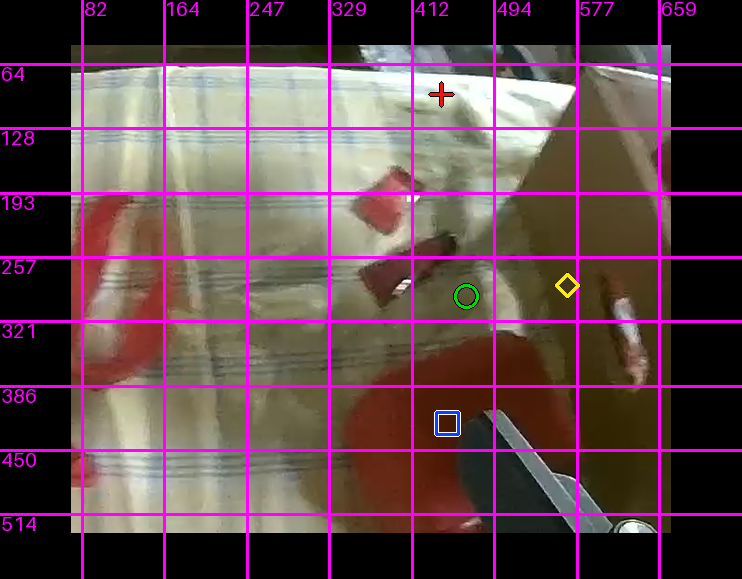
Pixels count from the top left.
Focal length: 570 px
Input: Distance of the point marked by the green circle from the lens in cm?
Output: Maybe 30.4 cm.
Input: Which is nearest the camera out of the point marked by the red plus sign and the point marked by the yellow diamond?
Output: The point marked by the yellow diamond is nearer the lens.
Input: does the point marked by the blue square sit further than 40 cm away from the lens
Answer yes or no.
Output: no
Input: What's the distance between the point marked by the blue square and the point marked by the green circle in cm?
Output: My estimate is 11.1 cm.
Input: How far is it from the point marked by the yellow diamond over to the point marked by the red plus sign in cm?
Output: Around 16.0 cm, point to point.
